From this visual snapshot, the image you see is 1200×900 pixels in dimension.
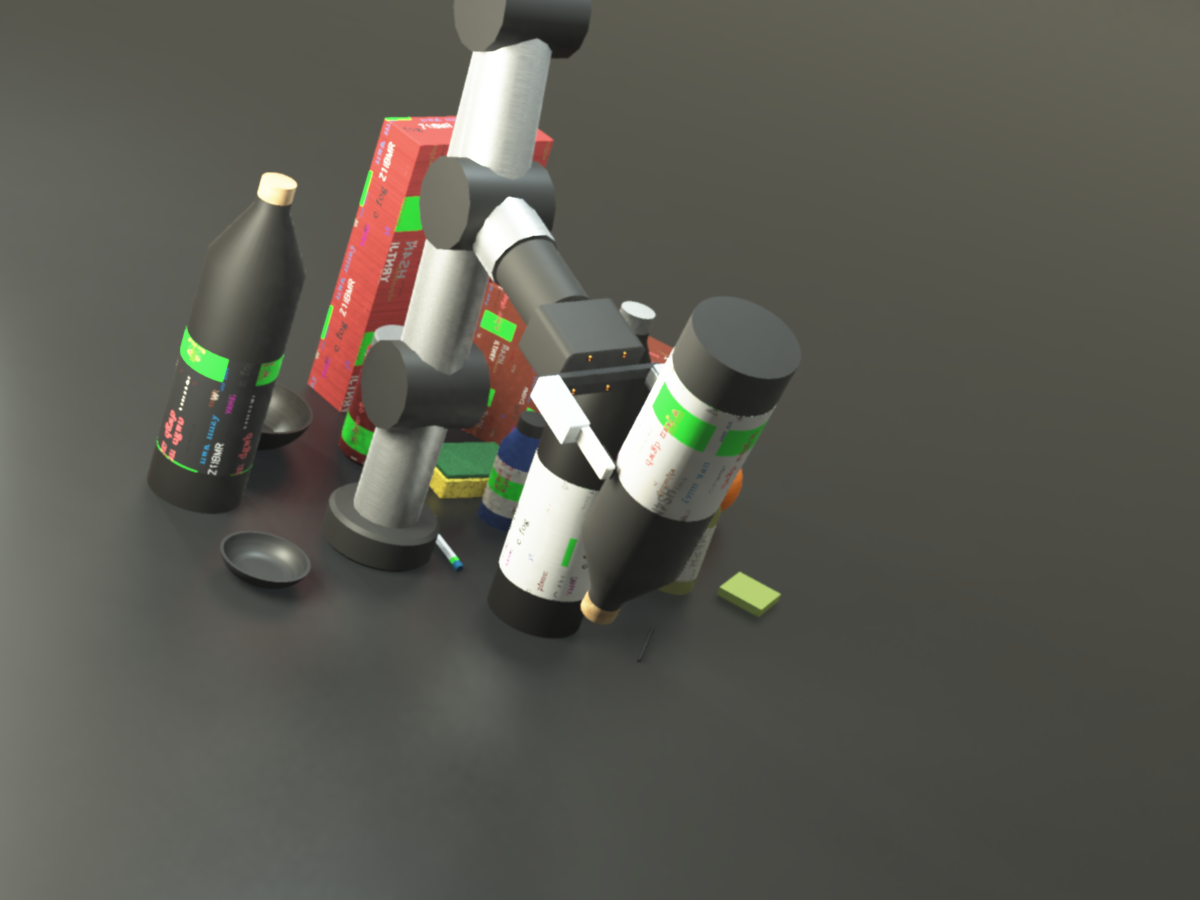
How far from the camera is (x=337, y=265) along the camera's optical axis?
2.99 m

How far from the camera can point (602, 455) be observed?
2105mm

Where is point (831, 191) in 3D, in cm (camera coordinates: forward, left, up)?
(369.1, -31.3, 35.0)

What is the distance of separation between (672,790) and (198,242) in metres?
0.96

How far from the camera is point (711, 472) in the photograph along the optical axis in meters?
2.06

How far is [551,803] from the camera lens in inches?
86.70

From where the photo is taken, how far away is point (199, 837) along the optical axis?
202.2cm

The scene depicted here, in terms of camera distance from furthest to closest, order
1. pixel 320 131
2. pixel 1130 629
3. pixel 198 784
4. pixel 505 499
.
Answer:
pixel 320 131 → pixel 1130 629 → pixel 505 499 → pixel 198 784

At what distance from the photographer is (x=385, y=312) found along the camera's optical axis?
8.694 ft

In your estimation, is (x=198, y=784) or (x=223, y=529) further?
(x=223, y=529)

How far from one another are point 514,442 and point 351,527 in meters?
0.20

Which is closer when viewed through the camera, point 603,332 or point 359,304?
point 603,332

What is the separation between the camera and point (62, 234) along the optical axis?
284.5 cm

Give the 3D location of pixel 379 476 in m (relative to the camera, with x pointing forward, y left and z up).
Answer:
(2.424, 0.196, -0.024)

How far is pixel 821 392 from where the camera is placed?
3.09m

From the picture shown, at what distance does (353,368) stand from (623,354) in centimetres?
54.6

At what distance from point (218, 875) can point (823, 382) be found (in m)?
1.31

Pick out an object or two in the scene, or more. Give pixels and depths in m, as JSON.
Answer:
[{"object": "tile", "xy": [748, 594], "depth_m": 2.596}]
